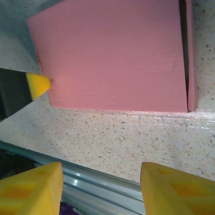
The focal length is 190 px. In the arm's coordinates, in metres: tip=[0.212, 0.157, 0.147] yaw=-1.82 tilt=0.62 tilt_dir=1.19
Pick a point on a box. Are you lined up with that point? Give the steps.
Box: pixel (112, 52)
Where the gripper would land if lowered straight down: (168, 101)
Error right in the image ≈ -0.061 m
Error up in the image ≈ 0.042 m
Image right, in the arm's axes = (cos(yaw), sin(yaw)) = (cos(-1.82), sin(-1.82)) = (-0.247, -0.969)
Image up, in the arm's axes = (-sin(yaw), cos(yaw)) = (0.969, -0.247)
Move = error right * image right + error up * image up = -0.061 * (-0.247, -0.969) + 0.042 * (0.969, -0.247) = (0.056, 0.049) m
Target = tip + move = (0.212, 0.157) + (0.056, 0.049) = (0.268, 0.206) m
Distance to move = sqrt(0.056^2 + 0.049^2) = 0.074 m
Lined up (within 0.02 m)? 0.074 >= 0.02, so no
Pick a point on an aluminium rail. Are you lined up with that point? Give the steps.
Aluminium rail: pixel (88, 176)
Where the gripper would land if lowered straight down: (168, 101)
Error right in the image ≈ -0.131 m
Error up in the image ≈ -0.189 m
Image right, in the arm's axes = (cos(yaw), sin(yaw)) = (cos(-1.82), sin(-1.82)) = (-0.247, -0.969)
Image up, in the arm's axes = (-sin(yaw), cos(yaw)) = (0.969, -0.247)
Move = error right * image right + error up * image up = -0.131 * (-0.247, -0.969) + (-0.189) * (0.969, -0.247) = (-0.151, 0.174) m
Target = tip + move = (0.212, 0.157) + (-0.151, 0.174) = (0.061, 0.331) m
Distance to move = sqrt((-0.151)^2 + 0.174^2) = 0.230 m
Lined up (within 0.02 m)? 0.230 >= 0.02, so no
